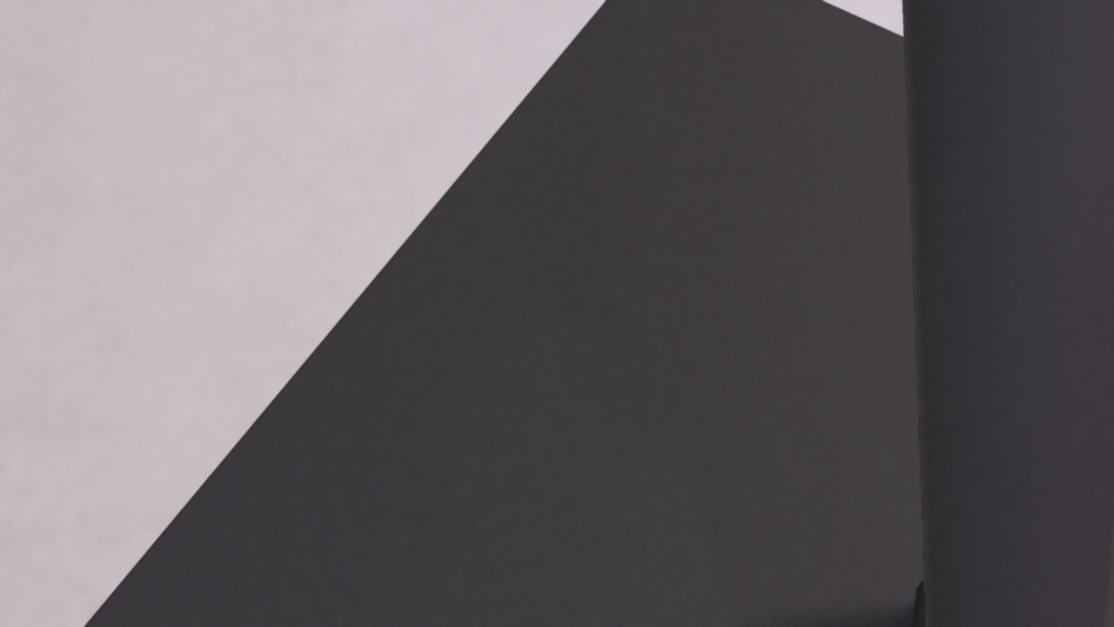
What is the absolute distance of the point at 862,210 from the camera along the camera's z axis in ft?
3.407

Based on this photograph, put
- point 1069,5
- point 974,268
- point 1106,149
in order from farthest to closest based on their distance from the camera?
point 974,268, point 1106,149, point 1069,5

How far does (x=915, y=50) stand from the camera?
18.64 inches

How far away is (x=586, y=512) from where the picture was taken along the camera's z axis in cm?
95.4

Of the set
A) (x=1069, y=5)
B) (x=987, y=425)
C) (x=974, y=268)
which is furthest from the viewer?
(x=987, y=425)

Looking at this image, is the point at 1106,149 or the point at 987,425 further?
the point at 987,425

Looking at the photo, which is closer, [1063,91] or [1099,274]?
[1063,91]

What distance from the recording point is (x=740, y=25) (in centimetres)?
109.7

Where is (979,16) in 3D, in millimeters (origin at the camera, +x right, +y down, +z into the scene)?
(74, -52, 448)

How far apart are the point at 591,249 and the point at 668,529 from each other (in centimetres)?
13.4

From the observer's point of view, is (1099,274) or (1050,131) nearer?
(1050,131)

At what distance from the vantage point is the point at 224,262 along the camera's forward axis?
6.069ft

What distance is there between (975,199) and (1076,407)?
0.069 metres

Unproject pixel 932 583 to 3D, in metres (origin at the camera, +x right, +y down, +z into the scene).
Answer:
(0.092, 0.066, 0.626)

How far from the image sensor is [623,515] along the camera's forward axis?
953 millimetres

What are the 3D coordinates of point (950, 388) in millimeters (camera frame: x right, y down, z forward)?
(85, 16, 547)

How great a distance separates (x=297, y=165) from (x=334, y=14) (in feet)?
0.504

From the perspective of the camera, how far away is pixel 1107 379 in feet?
1.741

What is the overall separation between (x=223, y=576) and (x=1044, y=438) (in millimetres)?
460

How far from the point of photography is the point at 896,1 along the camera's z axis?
78.74 inches

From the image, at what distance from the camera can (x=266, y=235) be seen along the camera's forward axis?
73.41 inches

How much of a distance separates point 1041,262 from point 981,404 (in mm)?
54

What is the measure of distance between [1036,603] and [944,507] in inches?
1.36
